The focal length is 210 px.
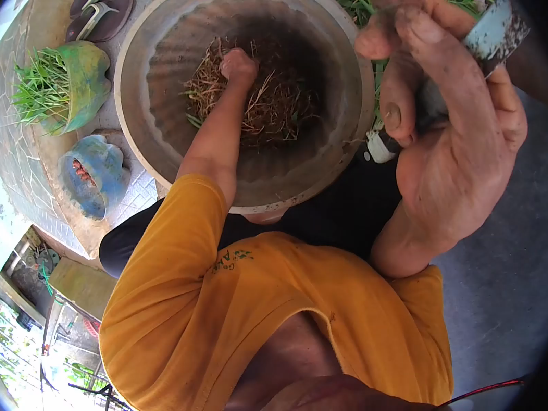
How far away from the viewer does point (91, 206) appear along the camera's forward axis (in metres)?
0.499

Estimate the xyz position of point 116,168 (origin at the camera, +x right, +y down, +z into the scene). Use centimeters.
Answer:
(-41.2, -9.7, 43.2)

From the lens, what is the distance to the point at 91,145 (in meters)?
0.376

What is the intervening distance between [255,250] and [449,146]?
22.6 centimetres

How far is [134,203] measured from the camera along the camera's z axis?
0.613 meters

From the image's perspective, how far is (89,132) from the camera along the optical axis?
1.413 feet

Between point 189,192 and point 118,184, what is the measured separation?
398mm

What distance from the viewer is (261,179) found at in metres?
0.392

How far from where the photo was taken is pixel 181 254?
0.168 metres

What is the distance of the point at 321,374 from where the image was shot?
13.4 centimetres

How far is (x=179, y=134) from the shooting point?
39.7cm

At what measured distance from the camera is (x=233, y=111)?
309 millimetres

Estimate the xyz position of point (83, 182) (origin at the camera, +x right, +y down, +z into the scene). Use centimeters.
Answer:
(-64.0, -7.5, 48.7)

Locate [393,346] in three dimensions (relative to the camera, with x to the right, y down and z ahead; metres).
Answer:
(0.115, 0.131, 0.140)
